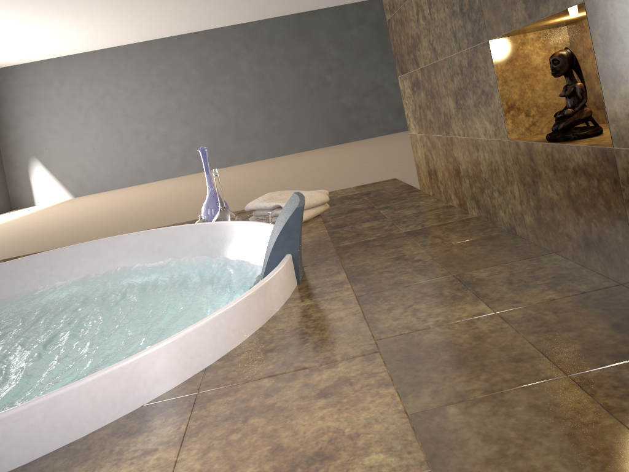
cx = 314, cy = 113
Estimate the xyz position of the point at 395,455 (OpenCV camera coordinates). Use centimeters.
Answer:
(10, 43, 68)

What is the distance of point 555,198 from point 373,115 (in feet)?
26.7

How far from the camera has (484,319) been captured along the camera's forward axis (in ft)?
4.27

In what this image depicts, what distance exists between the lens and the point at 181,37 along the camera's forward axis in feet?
31.3

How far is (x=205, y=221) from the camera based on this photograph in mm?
2378

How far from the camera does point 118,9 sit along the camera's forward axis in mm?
7119

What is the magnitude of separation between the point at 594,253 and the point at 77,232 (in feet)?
13.7

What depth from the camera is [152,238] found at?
2390 millimetres

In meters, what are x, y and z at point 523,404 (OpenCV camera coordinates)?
(0.37, 0.51, 0.93)

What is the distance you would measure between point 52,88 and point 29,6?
3.48m

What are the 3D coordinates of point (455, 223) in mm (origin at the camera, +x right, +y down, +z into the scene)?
(609, 473, 2292)

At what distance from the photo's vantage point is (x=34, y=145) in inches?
368

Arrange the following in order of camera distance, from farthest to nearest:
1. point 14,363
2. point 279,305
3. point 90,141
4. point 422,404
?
point 90,141 > point 14,363 > point 279,305 > point 422,404

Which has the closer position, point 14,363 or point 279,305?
point 279,305

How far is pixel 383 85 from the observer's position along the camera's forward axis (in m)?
9.75

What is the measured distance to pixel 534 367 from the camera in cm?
104

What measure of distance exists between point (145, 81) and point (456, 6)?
26.9ft

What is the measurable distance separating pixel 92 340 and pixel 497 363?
3.46 feet

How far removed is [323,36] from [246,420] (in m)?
9.08

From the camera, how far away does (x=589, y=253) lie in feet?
4.81

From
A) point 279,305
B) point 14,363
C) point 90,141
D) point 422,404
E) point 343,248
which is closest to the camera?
point 422,404

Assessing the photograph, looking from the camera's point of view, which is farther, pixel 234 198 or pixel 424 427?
pixel 234 198

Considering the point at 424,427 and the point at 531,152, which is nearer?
the point at 424,427
